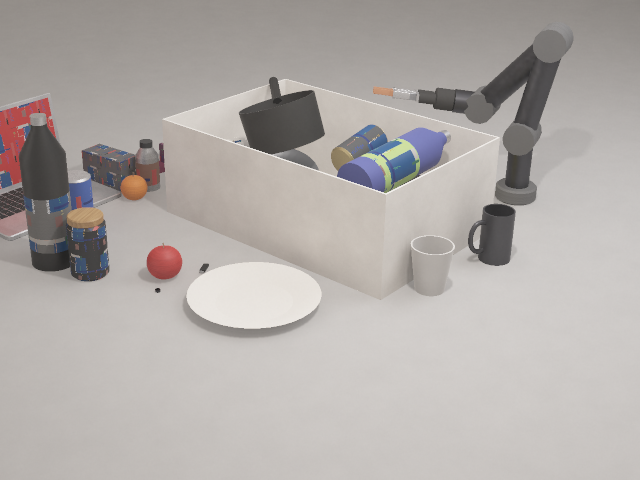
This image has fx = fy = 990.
distance from camera to the box near [108, 165]? (Unit: centimeters)
Answer:
231 cm.
Which is farther away in this picture, the spot at pixel [434, 283] or the spot at pixel [148, 209]?
Answer:
The spot at pixel [148, 209].
Who is nearer to the camera, the spot at pixel [107, 311] or the spot at pixel [198, 232]?
Answer:
The spot at pixel [107, 311].
Looking at this photo, what's the depth of the mug near [494, 234]? (Unit: centimeters)
Answer:
199 cm.
Which of the spot at pixel [115, 204] or the bottle near [45, 196] is the shorter distance from the camera?
Answer:
The bottle near [45, 196].
Camera-to-spot at pixel [304, 164] range? (Unit: centimeters)
Answer:
223 cm.
